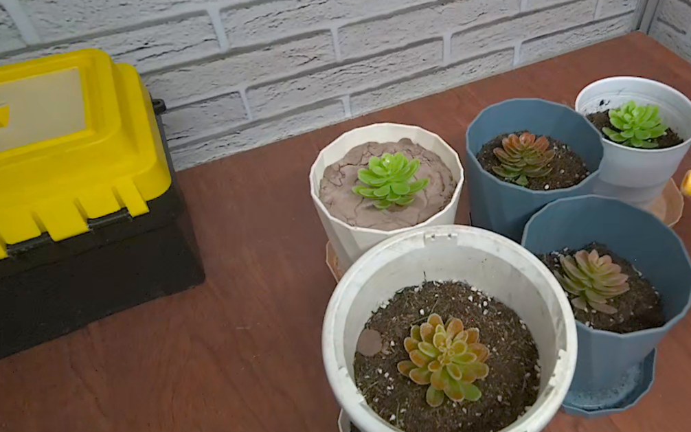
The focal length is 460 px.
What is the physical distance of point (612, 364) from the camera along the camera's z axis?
1.029 ft

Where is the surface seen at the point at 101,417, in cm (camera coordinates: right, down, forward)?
(-20.5, 16.7, 45.1)

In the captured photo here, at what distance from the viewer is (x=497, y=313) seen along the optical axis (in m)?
0.346

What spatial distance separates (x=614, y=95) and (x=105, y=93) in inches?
19.91

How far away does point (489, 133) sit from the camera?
485mm

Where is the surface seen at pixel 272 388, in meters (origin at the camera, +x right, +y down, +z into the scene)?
(-0.062, 0.149, 0.438)

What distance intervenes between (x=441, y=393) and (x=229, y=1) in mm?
492

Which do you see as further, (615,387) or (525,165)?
(525,165)

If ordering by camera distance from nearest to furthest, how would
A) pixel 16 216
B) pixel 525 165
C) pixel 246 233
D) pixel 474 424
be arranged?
1. pixel 474 424
2. pixel 16 216
3. pixel 525 165
4. pixel 246 233

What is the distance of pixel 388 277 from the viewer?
35.6cm

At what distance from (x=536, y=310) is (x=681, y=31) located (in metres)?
0.710

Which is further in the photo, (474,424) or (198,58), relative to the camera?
(198,58)

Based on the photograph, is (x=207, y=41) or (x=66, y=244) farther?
(x=207, y=41)

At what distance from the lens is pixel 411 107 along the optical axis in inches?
27.73

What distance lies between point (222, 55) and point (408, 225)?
0.358 m

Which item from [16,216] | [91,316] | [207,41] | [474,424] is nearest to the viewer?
[474,424]

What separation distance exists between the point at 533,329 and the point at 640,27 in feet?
2.438

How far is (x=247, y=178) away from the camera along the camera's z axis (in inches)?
24.90

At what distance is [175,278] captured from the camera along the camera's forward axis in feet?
1.695

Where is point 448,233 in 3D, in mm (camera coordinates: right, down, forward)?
(80, 13, 345)

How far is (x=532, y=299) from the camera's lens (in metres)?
0.319

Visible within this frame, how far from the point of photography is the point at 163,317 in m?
0.511

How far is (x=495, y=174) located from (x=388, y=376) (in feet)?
0.783
